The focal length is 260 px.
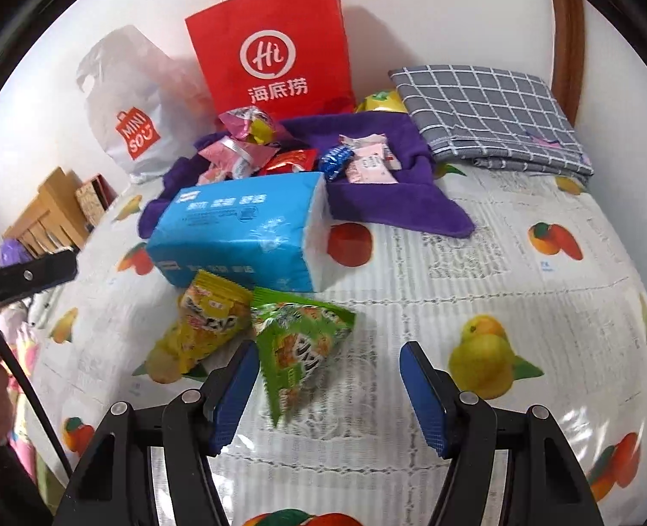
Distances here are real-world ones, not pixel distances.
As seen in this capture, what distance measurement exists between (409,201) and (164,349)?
254 millimetres

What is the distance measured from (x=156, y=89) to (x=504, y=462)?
0.596m

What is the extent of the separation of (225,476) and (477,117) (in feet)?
1.657

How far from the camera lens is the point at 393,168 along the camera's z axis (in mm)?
293

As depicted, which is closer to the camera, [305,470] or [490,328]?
[305,470]

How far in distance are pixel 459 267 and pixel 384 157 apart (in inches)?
6.50

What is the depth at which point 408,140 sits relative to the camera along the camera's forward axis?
0.955 ft

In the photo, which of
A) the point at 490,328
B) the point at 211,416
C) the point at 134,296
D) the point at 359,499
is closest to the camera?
the point at 211,416

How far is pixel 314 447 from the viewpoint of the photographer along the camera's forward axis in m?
0.131

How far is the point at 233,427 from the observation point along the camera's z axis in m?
0.073

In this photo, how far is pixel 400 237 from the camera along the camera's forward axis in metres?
0.228

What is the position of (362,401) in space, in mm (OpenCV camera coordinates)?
(24, 86, 147)

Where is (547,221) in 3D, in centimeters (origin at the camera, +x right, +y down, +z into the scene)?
(25.3, -5.1, 21.5)

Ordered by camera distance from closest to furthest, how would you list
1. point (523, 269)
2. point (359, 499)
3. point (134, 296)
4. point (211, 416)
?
1. point (211, 416)
2. point (359, 499)
3. point (523, 269)
4. point (134, 296)

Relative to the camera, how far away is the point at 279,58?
0.969 ft

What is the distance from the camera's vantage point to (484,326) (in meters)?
0.163

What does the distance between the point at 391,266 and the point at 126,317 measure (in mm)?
274

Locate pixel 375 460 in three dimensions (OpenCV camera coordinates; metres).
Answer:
(0.030, 0.116, 0.121)

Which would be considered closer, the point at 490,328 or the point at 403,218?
the point at 490,328

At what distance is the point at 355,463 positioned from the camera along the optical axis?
121 mm

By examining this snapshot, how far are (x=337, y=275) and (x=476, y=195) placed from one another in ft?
0.611

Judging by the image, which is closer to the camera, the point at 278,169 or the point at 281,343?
the point at 281,343

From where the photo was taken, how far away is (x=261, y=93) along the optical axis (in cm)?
34.6
